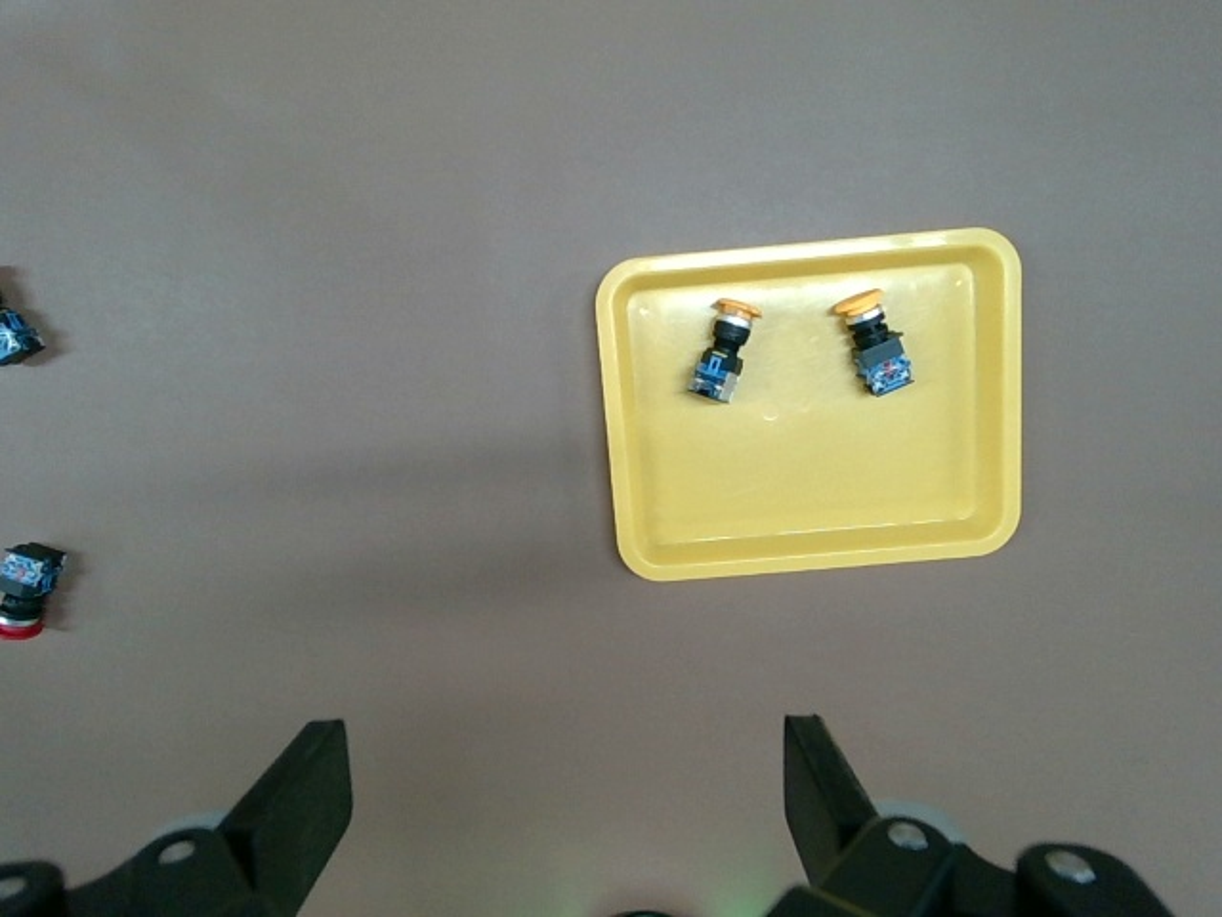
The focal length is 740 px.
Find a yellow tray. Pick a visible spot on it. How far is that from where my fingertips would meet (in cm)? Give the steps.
Where the fingertips would meet: pixel (566, 730), depth ≈ 16.4 cm
Yellow tray: pixel (808, 472), depth ≈ 62.6 cm
Forward = object depth - fingertip depth = 62.6 - 16.4 = 46.2 cm
Right of the fingertips ≈ 17.4 cm
Down from the fingertips ≈ -5.0 cm
Straight-line distance = √(forward² + right² + down²) = √(46.2² + 17.4² + (-5.0)²) = 49.6 cm
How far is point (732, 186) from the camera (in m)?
0.59
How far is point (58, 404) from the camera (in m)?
0.63
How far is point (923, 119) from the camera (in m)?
0.57
